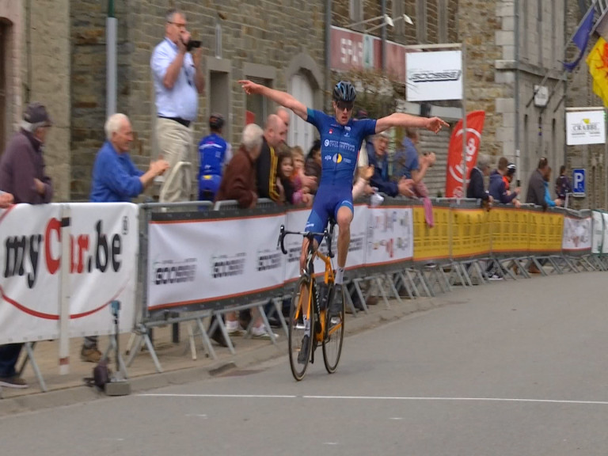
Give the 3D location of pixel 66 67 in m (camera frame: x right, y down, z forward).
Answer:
(-3.03, -2.05, 17.83)

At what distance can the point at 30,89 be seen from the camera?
1706cm

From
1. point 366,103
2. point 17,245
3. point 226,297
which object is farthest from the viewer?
point 366,103

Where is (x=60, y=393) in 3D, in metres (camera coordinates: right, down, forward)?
(-1.74, 1.18, 9.96)

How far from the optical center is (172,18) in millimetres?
13734

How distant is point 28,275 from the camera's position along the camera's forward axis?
998 cm

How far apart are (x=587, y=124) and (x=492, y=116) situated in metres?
4.39

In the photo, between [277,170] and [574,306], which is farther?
[574,306]

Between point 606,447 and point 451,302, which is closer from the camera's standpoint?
point 606,447

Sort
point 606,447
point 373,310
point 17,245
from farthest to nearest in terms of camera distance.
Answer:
point 373,310, point 17,245, point 606,447

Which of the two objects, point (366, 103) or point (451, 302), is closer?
point (451, 302)

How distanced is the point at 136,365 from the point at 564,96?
37392mm

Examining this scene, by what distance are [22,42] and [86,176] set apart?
2902 millimetres

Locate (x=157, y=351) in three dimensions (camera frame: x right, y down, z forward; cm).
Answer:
(-133, 111, 1258)

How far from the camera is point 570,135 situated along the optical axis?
1784 inches

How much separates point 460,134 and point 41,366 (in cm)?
1996

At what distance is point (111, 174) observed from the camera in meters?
11.5

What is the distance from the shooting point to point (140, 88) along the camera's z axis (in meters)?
19.2

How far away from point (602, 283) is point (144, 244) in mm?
12844

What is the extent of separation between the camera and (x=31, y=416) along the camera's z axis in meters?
9.36

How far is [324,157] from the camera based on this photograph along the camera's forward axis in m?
11.5

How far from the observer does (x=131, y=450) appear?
7.96 meters

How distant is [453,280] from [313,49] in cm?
582
